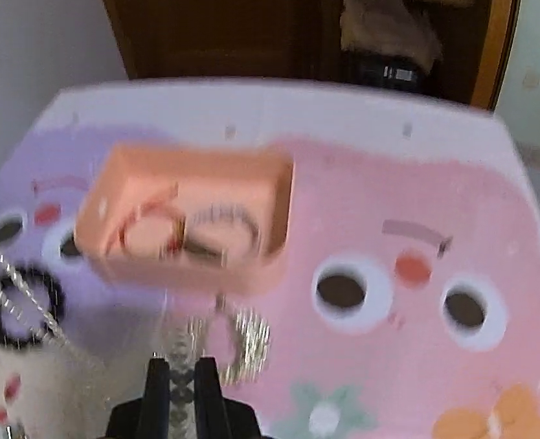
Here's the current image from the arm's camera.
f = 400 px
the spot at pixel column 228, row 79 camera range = 64.9 inches
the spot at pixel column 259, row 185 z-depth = 15.2 inches
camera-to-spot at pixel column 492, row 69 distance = 30.2 inches
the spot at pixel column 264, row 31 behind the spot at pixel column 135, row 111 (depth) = 38.1 inches
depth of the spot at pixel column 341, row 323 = 11.6 inches
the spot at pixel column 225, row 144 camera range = 17.2 inches
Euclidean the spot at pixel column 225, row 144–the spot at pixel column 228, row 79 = 52.2 inches
